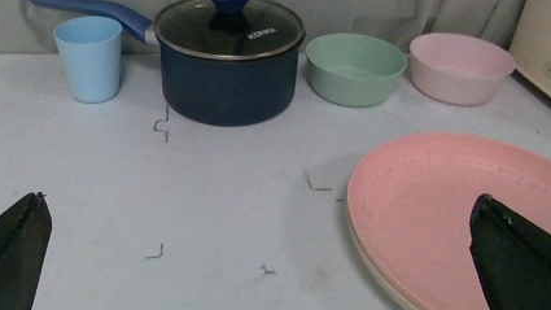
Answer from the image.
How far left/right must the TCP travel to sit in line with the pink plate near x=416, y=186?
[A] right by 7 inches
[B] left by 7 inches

A

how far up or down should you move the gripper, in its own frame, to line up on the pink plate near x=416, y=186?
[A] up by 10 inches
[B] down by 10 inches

B

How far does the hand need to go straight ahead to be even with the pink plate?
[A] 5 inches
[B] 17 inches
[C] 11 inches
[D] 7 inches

C

